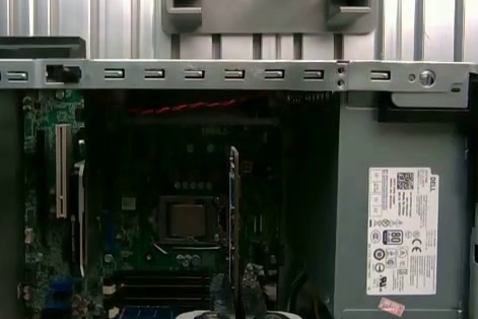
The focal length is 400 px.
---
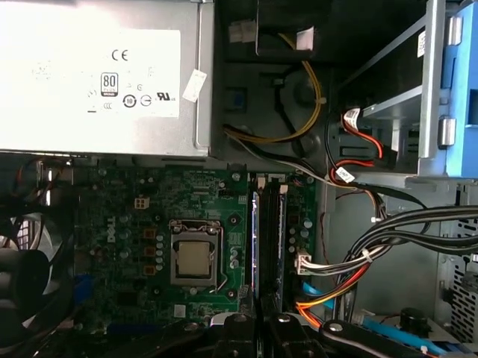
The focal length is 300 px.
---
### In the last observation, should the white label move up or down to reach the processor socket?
down

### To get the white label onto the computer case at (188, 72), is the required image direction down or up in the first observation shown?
up

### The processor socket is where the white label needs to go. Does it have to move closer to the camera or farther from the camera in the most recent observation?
farther

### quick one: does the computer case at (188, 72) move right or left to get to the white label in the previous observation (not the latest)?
right

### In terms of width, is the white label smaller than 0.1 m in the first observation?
yes

